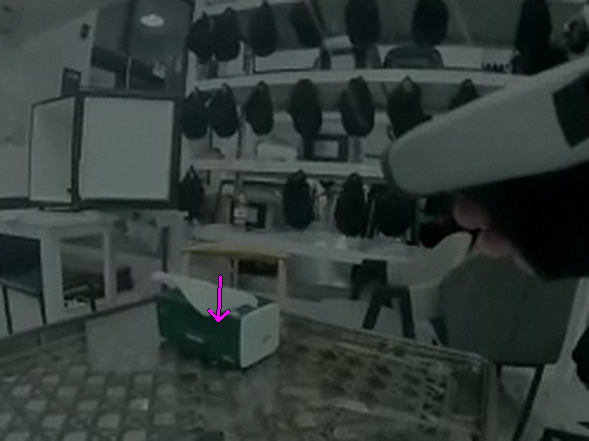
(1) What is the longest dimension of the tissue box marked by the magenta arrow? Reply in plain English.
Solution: The true length of the tissue box marked by the magenta arrow, not its pixel size, is 0.178 m.
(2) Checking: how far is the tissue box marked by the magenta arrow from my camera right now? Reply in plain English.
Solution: The distance between the lens and the tissue box marked by the magenta arrow is 0.446 m.
